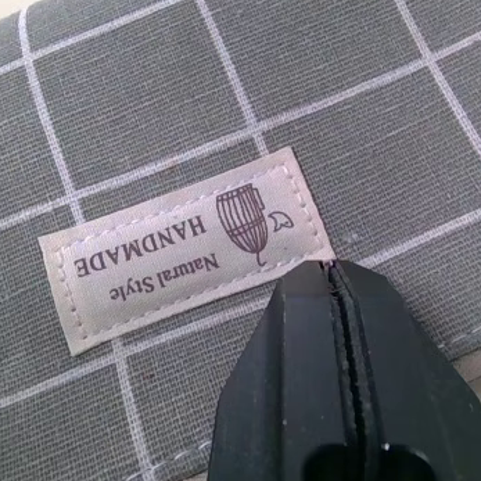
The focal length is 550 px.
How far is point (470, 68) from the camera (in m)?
0.11
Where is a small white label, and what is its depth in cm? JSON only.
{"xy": [215, 239], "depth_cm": 10.7}
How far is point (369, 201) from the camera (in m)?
0.10
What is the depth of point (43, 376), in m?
0.10
